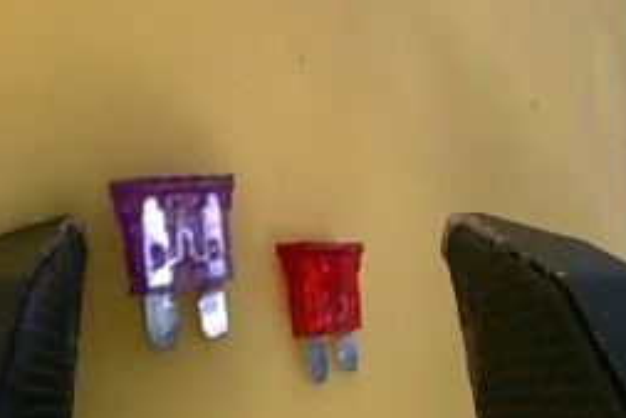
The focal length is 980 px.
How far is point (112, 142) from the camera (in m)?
0.109
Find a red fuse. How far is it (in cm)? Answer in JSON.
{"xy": [320, 295], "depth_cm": 13.0}
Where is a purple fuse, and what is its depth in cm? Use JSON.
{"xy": [174, 248], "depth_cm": 10.3}
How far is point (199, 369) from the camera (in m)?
0.110
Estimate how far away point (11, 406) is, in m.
0.063
